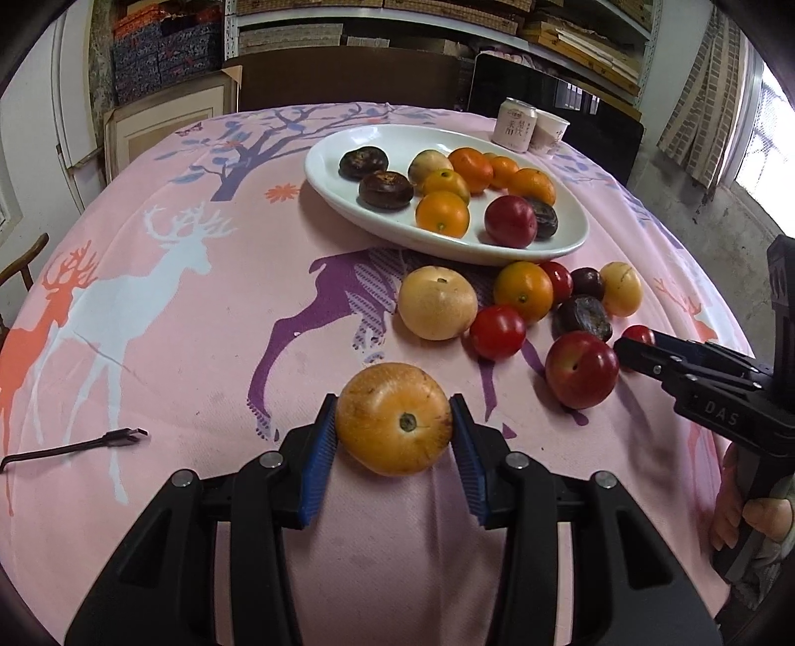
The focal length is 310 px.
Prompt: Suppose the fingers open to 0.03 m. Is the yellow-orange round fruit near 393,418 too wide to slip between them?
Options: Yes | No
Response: Yes

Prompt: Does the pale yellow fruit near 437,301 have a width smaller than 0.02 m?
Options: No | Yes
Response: No

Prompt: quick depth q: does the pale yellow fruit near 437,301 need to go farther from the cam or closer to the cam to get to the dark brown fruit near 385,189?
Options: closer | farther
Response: farther

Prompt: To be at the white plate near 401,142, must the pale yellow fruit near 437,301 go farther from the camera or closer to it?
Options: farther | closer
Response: farther

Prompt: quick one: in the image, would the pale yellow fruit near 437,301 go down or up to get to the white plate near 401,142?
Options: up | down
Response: up

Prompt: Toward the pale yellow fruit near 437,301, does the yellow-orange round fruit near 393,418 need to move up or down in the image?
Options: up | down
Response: up

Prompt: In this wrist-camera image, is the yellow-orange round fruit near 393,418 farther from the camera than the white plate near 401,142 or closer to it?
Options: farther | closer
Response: closer

